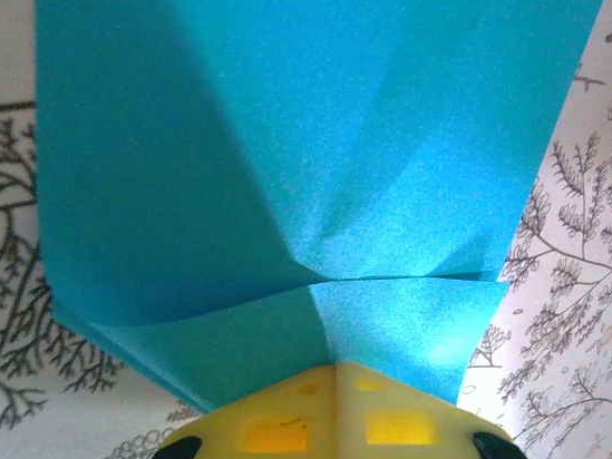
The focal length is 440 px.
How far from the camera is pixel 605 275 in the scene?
0.490ft

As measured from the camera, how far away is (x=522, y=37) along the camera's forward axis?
83 millimetres

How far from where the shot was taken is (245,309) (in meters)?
0.075

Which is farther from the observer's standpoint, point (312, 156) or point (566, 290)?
point (566, 290)

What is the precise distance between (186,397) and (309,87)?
55 millimetres

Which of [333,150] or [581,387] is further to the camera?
[581,387]

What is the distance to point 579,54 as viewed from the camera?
3.70 inches

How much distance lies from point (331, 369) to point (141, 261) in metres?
0.044

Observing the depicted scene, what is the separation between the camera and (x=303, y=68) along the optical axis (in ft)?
0.213

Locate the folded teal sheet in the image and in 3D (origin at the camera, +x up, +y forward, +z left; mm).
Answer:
[302, 126], at (16, 69, 0)

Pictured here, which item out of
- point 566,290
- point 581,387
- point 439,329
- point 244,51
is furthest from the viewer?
point 581,387

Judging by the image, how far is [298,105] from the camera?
0.219ft

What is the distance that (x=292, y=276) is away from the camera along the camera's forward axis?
78 millimetres

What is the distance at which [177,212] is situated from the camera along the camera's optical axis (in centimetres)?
6.4

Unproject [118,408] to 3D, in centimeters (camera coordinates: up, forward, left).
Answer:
(-2.9, 7.1, 3.0)

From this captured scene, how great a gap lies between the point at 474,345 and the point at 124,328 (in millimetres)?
88

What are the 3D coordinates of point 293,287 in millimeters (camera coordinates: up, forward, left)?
(-11, 79, 2)

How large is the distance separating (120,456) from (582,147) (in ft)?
0.417
